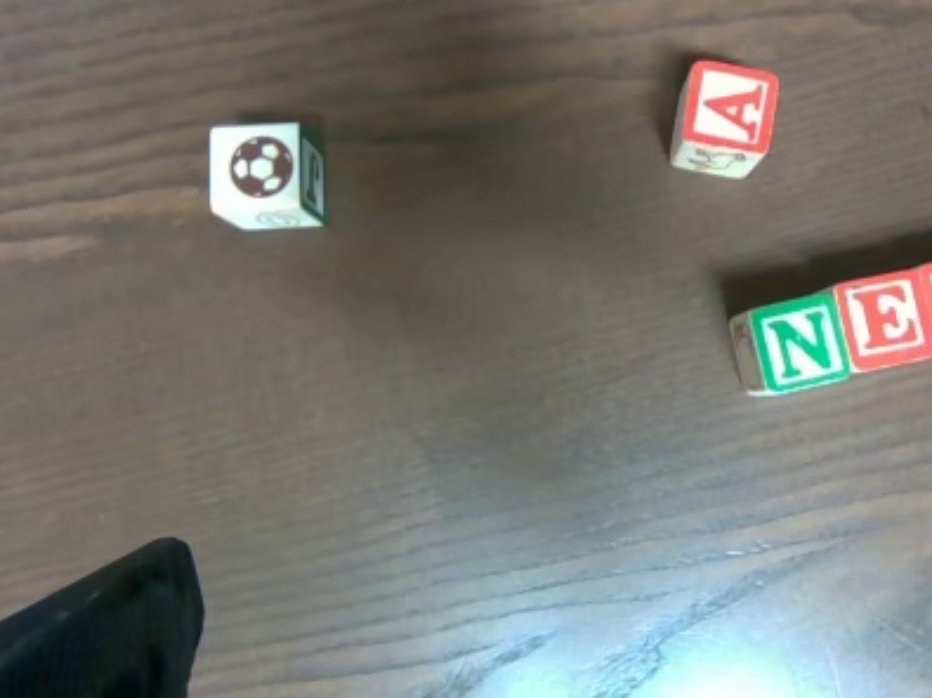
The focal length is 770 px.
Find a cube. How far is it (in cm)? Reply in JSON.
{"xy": [725, 119], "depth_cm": 26.0}
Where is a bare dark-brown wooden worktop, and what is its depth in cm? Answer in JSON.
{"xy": [392, 477], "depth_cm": 27.5}
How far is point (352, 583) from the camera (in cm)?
27.0
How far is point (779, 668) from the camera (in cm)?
27.0
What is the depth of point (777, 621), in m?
0.271
